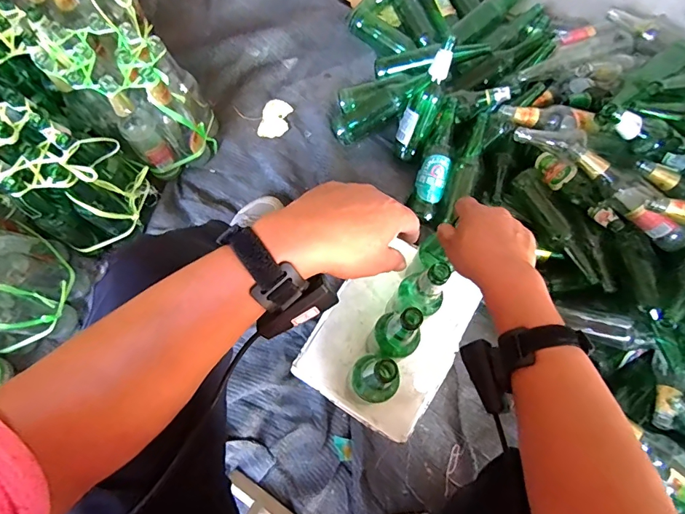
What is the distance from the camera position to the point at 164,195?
914 millimetres

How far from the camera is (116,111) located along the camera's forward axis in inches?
29.63

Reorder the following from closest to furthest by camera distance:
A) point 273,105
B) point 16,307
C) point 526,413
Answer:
point 526,413, point 16,307, point 273,105

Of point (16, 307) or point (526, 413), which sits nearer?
point (526, 413)

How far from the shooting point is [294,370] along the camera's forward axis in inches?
28.28

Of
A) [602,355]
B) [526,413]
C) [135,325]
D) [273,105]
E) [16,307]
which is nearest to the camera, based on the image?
[135,325]

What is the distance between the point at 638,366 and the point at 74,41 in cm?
124.2

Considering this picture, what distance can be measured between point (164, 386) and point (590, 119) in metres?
0.882

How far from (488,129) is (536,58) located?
0.198 metres

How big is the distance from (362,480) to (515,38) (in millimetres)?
1058

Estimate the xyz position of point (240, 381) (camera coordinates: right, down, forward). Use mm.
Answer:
(-194, 238, 789)

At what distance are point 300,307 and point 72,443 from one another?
0.177 m

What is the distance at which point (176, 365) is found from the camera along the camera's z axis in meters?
0.293

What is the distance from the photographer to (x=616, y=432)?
0.949ft

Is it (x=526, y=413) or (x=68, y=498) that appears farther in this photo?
(x=526, y=413)

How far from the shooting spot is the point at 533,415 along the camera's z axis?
336 mm

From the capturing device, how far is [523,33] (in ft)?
3.324

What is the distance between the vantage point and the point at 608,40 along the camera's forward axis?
89.9cm

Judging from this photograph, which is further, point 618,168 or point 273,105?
point 273,105

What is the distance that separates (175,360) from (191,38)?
1002 mm

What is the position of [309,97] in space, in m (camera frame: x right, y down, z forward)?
(-0.082, -0.397, 1.030)

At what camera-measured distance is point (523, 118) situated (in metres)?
0.819

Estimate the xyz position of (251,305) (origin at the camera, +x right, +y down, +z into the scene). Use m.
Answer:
(-0.068, 0.036, 0.310)
